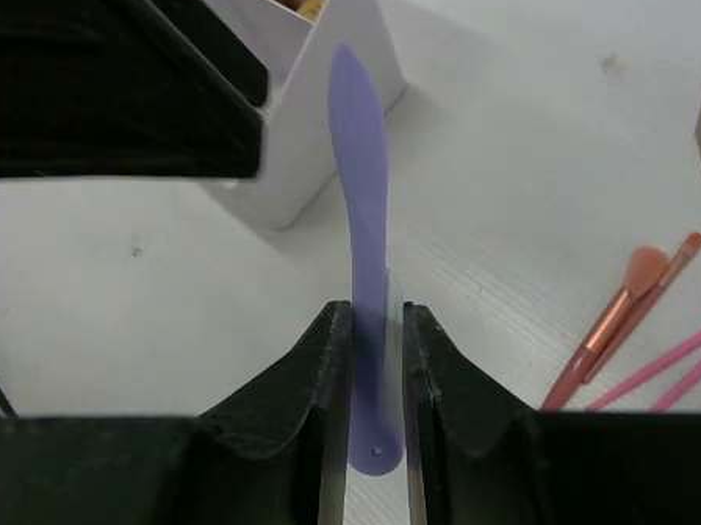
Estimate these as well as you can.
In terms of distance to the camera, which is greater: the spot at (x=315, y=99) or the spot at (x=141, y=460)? spot at (x=315, y=99)
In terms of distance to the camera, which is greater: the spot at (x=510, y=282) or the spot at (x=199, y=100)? spot at (x=510, y=282)
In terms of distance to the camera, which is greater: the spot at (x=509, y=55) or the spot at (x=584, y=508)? spot at (x=509, y=55)
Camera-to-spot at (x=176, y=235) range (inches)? 17.8
